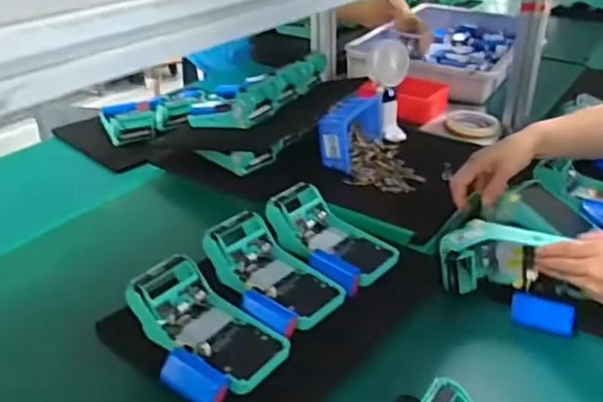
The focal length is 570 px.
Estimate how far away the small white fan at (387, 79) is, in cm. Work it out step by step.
Opposite edges: (388, 38), (388, 141)
True size ≈ 19.1 cm
Apparent size = 141 - 38 = 103 px
Distance = focal length · true size / apparent size = 570 · 19.1 / 103 = 105.7 cm
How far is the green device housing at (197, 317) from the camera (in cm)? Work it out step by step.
Opposite edges: (139, 274), (264, 379)
True size ≈ 17.1 cm
Apparent size = √((264 - 139)² + (379 - 274)²) = 163 px
Distance = focal length · true size / apparent size = 570 · 17.1 / 163 = 59.8 cm
